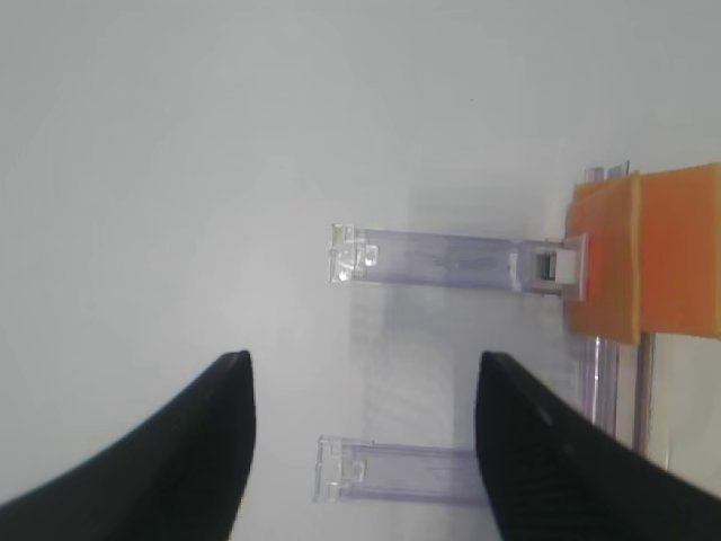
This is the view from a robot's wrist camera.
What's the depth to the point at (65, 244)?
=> The camera is 0.368 m from the point at (65, 244).
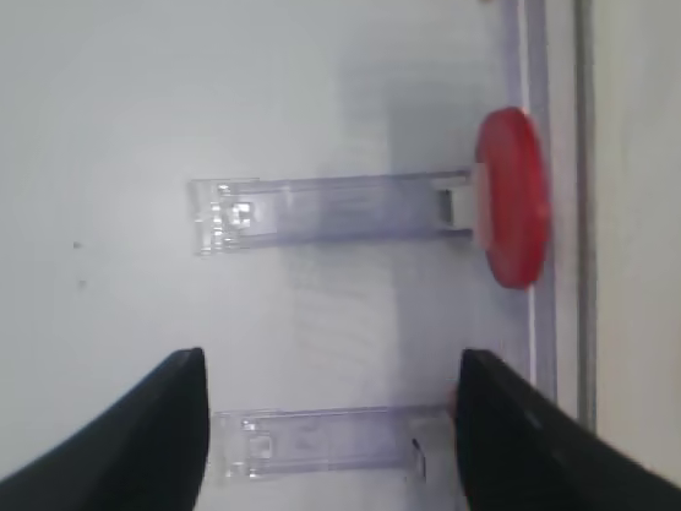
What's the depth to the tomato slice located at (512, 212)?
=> The camera is 0.253 m from the tomato slice located at (512, 212).
